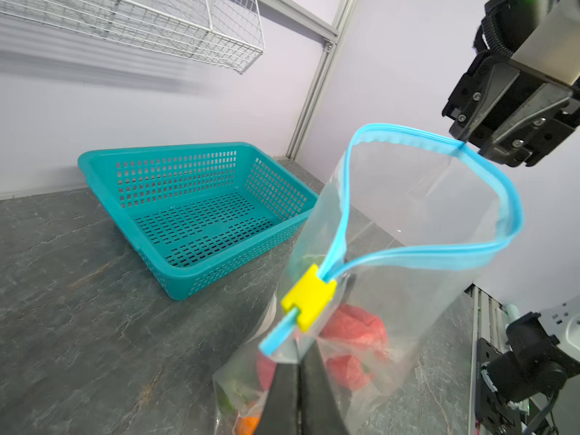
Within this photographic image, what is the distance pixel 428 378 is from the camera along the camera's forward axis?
41.7 cm

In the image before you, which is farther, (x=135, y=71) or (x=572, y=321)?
(x=135, y=71)

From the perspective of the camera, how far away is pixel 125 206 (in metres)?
0.43

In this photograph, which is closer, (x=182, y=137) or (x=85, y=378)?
(x=85, y=378)

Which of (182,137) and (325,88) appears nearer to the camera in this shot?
(182,137)

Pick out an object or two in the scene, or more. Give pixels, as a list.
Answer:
- yellow slider [310, 297]
- zipper [429, 253]

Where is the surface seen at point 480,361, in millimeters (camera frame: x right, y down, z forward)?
(381, 269, 482)

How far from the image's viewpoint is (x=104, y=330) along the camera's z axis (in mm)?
302

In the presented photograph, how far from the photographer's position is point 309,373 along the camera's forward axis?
0.244 feet

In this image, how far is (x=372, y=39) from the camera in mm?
709

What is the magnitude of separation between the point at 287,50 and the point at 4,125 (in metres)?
0.60

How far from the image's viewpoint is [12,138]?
37.9cm

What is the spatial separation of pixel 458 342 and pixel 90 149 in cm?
81.5

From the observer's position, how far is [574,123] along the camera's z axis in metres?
0.20

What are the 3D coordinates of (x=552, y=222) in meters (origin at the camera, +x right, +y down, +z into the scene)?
(0.638, 0.010, 0.579)

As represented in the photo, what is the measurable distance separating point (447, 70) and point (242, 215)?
0.63 m

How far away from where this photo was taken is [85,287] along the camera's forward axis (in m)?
0.33

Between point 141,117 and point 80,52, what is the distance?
12.9cm
